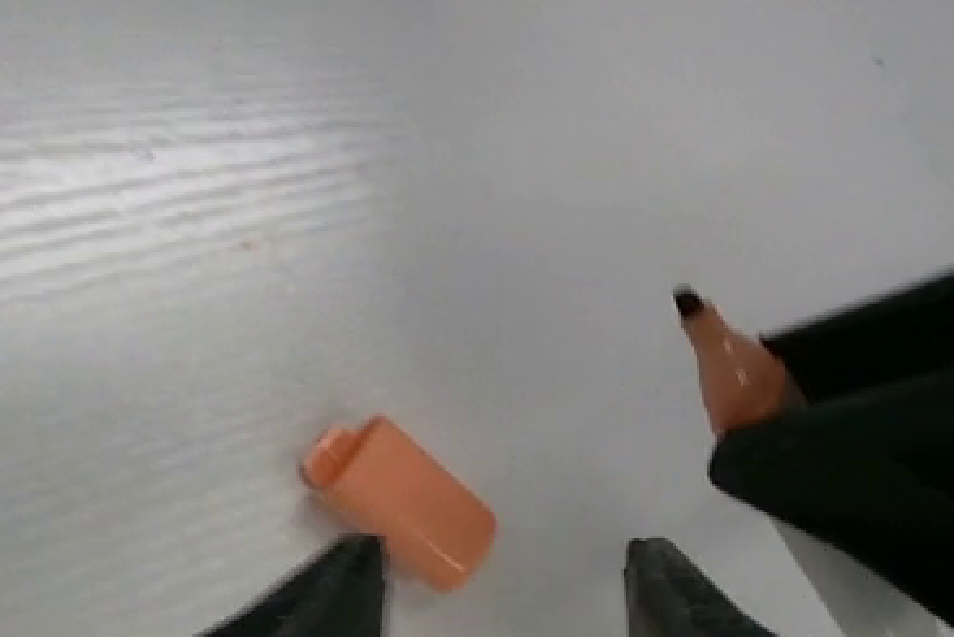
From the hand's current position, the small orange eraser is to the left.
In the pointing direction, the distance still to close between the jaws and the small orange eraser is 2.1 inches.
